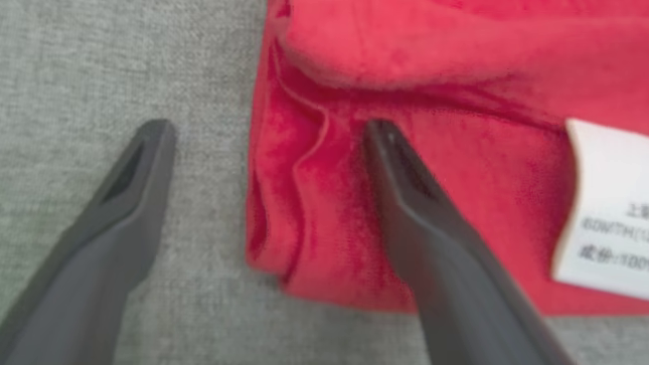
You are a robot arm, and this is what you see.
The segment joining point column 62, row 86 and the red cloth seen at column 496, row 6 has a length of 0.100 meters.
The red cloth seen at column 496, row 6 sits 0.118 meters from the camera.
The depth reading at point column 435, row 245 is 0.079 meters.
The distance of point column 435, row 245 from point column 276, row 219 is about 0.029 meters.
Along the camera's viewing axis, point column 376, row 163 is 0.095 meters out.
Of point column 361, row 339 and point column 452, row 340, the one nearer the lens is point column 452, row 340.
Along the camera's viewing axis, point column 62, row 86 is 0.089 meters out.
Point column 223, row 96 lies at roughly 0.097 meters from the camera.
